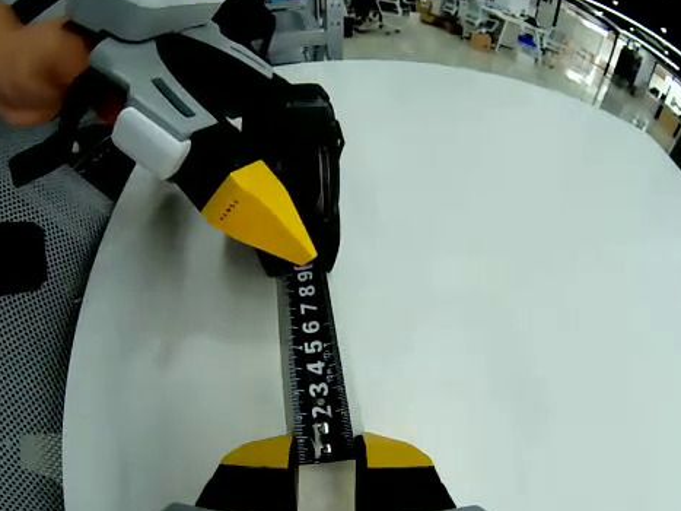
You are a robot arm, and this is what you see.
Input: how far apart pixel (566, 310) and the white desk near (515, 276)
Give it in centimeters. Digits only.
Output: 4.5
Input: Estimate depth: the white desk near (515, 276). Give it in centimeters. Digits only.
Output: 17.4
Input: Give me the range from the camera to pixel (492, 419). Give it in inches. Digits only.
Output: 4.9
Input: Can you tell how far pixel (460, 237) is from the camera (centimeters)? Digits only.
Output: 19.0
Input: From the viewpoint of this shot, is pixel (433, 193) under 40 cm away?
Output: Yes
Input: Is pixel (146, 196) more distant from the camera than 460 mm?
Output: No
